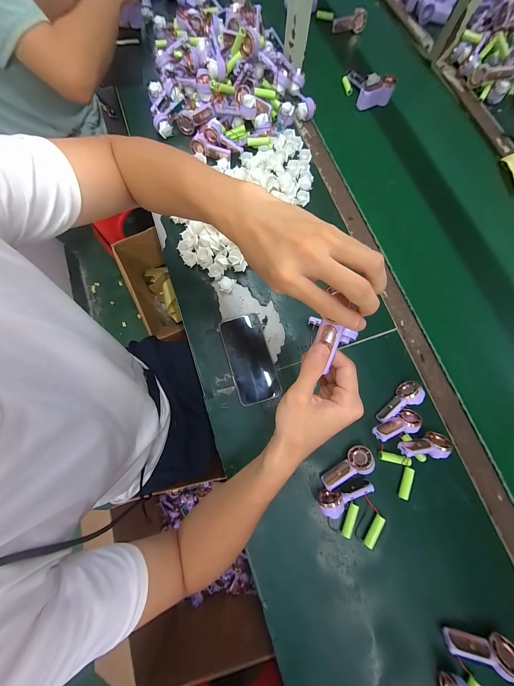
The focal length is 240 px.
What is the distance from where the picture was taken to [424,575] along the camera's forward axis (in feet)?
1.212

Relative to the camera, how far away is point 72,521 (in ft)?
0.775

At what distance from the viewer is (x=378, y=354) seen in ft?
1.469

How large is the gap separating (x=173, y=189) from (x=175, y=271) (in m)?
0.248

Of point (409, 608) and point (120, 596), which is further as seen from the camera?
point (409, 608)

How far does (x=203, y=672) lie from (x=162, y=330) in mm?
1026

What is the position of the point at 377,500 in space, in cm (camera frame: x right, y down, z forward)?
(20.2, 26.2, 40.0)

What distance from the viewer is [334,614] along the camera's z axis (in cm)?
36.7

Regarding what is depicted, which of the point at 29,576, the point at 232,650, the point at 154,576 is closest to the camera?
the point at 29,576

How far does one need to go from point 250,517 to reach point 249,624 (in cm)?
83.5

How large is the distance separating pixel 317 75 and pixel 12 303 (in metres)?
0.843

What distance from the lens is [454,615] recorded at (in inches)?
14.25

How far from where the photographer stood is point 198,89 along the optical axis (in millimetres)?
523

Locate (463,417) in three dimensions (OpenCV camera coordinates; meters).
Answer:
(0.372, 0.133, 0.430)

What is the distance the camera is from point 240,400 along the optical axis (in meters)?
0.428

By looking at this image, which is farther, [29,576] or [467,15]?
[467,15]

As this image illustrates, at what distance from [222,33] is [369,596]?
1115 millimetres

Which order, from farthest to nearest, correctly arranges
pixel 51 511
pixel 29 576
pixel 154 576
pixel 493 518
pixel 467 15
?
pixel 467 15 → pixel 493 518 → pixel 154 576 → pixel 51 511 → pixel 29 576

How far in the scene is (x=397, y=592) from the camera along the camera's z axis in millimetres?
367

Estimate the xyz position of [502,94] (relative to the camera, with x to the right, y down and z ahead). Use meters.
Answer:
(0.600, -0.610, 0.570)

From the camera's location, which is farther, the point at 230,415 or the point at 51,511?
the point at 230,415

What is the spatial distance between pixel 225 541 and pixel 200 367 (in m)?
0.264

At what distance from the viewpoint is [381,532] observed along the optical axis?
1.258 ft
